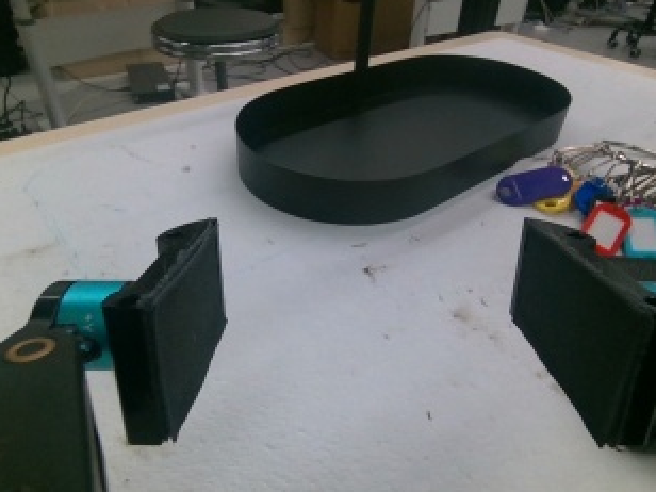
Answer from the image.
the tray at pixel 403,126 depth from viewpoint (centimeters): 38.9
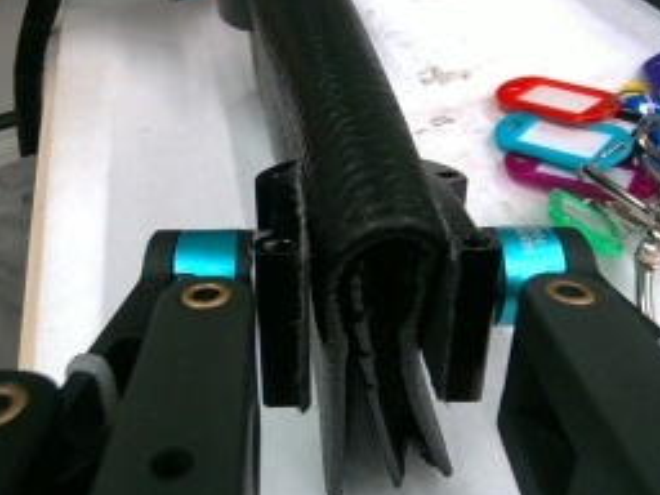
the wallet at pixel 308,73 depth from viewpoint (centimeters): 12.0
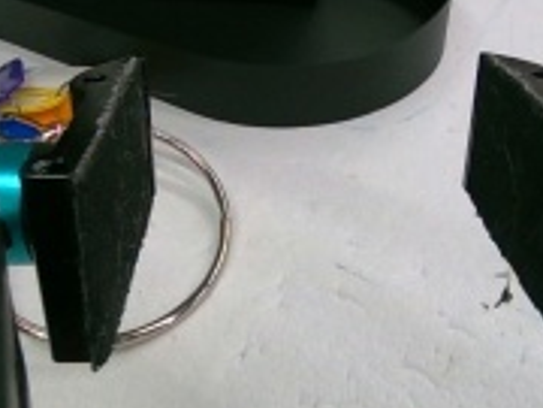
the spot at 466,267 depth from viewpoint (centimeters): 21.2
